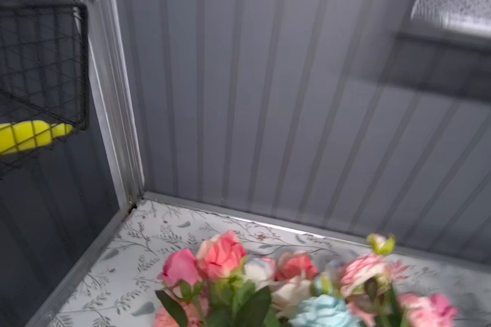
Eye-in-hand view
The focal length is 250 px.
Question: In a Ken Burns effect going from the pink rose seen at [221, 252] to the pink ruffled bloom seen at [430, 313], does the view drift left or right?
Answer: right

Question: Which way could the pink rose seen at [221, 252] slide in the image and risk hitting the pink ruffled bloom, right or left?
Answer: right

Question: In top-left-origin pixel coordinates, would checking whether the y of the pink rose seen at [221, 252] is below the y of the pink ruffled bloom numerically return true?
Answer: yes

